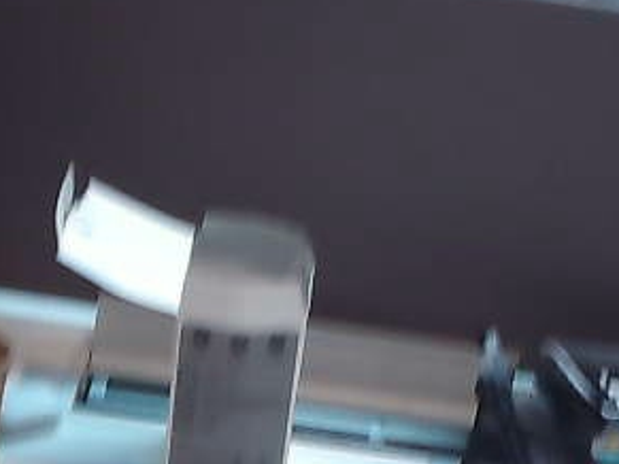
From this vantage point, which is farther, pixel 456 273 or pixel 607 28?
pixel 456 273

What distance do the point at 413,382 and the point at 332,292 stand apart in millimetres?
106

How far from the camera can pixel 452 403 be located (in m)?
0.850

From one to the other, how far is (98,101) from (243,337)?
30.0 cm

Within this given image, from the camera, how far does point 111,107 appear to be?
2.568 feet

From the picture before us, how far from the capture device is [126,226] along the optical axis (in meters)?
0.630

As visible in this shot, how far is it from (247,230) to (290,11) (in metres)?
0.203

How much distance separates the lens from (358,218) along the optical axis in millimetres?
821

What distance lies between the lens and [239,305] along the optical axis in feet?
1.839

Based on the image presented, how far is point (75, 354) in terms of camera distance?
818mm

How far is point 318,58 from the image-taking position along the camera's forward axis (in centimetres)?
76.7

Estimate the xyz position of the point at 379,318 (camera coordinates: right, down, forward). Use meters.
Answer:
(0.062, 0.077, 0.859)

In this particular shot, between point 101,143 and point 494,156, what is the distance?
32.2 centimetres

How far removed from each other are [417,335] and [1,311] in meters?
0.374

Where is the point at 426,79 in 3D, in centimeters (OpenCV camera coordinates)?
(9.1, -11.9, 77.5)

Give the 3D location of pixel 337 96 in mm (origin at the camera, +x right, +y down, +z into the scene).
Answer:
(21, -107, 779)

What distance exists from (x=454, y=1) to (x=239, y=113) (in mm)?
185

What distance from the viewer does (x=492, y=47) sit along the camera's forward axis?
765 mm

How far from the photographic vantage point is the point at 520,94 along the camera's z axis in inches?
30.72

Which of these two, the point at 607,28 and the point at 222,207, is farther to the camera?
the point at 222,207
